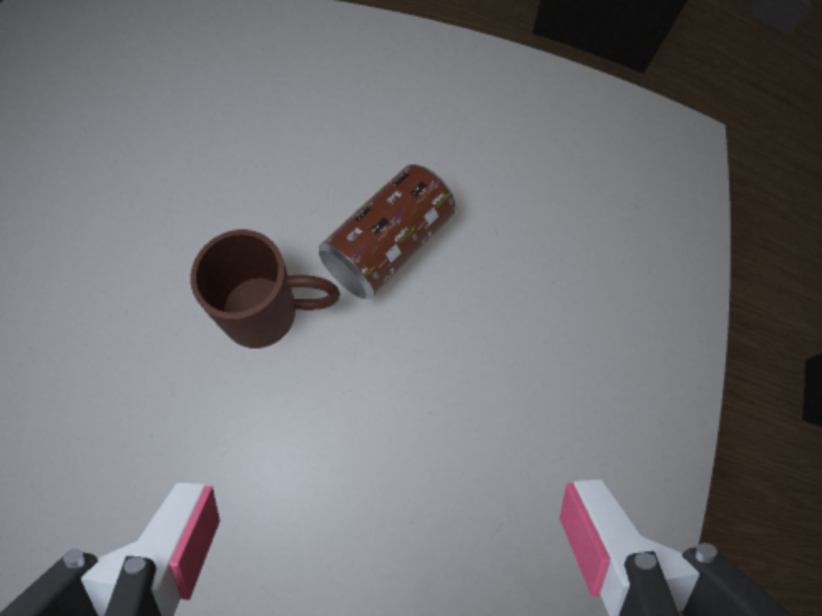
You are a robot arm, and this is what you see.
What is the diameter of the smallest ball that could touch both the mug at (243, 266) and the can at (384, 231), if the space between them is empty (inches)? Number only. 0.7
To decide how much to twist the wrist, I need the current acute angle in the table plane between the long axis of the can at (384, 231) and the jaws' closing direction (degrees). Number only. 48
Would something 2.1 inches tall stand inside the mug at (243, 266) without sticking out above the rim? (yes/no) Yes.
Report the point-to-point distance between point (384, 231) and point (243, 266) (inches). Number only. 5.1
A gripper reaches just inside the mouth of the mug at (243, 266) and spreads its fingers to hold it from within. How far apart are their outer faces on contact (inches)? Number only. 2.6
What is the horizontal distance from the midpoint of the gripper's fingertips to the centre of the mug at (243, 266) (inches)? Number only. 7.8
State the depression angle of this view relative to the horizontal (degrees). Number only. 70
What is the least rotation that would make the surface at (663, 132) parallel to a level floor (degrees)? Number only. 0
